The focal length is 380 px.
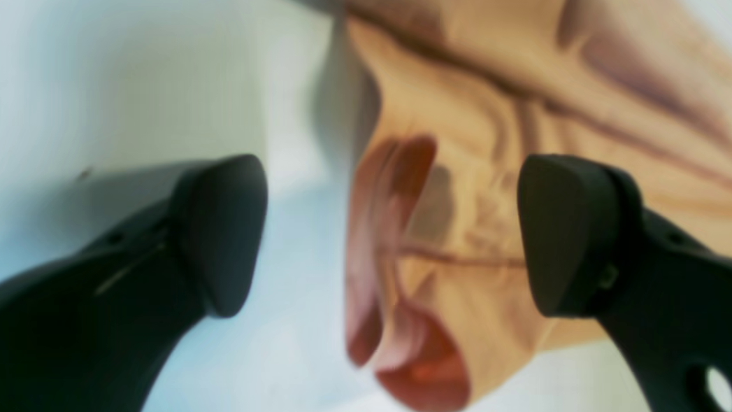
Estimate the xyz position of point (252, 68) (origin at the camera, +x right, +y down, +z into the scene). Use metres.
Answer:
(-0.034, -0.042, 0.119)

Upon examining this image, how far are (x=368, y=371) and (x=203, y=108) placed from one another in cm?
10.2

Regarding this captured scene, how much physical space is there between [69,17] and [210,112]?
3.9cm

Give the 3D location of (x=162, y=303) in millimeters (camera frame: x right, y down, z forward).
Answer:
(-37, 18, 74)

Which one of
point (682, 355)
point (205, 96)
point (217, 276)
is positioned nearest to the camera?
point (682, 355)

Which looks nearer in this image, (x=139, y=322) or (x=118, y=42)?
(x=139, y=322)

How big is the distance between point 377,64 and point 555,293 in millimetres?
90

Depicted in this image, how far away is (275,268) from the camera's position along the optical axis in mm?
123

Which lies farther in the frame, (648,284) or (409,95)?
(409,95)

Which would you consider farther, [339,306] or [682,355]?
[339,306]

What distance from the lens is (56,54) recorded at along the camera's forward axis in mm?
102

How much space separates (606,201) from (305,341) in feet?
0.325

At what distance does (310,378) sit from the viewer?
5.06 inches

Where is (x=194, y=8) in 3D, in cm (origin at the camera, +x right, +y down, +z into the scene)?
(-4.9, -5.7, 11.4)

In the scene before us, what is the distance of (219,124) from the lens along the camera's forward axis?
0.381 feet

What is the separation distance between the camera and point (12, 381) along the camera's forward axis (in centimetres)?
5.2

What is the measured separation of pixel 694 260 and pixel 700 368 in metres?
0.018

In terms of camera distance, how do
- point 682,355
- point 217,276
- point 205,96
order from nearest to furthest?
point 682,355 < point 217,276 < point 205,96

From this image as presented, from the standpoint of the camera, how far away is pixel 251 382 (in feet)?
0.397

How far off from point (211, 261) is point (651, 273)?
8.4 centimetres

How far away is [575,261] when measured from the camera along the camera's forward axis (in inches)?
2.78

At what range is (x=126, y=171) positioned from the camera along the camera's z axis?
0.351 ft

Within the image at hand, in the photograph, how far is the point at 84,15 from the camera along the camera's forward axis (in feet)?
0.341
